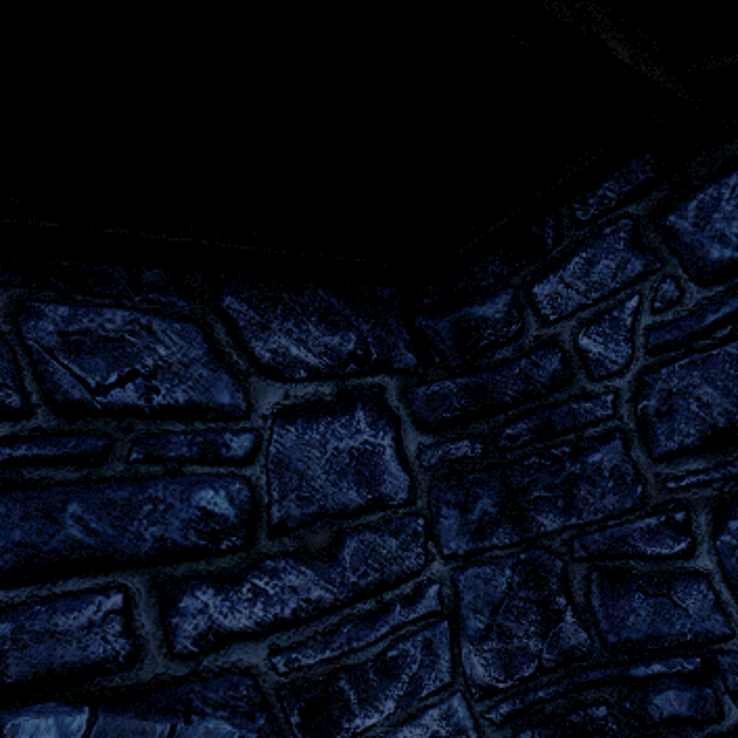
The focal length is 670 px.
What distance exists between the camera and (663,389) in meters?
2.99

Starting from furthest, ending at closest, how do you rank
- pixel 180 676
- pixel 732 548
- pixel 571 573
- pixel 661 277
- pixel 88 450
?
pixel 571 573
pixel 661 277
pixel 732 548
pixel 88 450
pixel 180 676

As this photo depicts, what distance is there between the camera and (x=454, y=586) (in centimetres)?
321

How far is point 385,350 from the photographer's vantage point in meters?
3.55

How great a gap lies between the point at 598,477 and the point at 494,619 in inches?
36.3

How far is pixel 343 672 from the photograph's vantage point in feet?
8.79

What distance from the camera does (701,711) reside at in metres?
2.82

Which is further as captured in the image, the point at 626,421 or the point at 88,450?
the point at 626,421

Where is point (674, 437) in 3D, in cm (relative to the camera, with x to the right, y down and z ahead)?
(143, 32, 295)

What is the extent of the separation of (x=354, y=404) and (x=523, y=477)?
102 centimetres

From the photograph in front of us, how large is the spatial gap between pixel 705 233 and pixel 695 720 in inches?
90.5

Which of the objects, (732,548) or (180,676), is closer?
(180,676)

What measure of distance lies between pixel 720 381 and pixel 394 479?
1.58m

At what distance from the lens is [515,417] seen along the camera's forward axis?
3.59 m

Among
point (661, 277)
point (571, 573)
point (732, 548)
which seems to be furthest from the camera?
point (571, 573)

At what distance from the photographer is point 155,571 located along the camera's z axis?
243cm

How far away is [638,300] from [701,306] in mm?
310

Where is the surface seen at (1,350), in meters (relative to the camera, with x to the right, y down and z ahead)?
(-1.18, -0.03, 2.47)

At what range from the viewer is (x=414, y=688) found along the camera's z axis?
9.32 feet

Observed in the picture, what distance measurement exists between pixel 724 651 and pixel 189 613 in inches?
92.4

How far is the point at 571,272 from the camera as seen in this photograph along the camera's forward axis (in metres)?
3.37

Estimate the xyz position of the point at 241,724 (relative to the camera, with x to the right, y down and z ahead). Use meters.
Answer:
(-0.46, 1.30, 2.37)

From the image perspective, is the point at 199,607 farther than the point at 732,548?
No
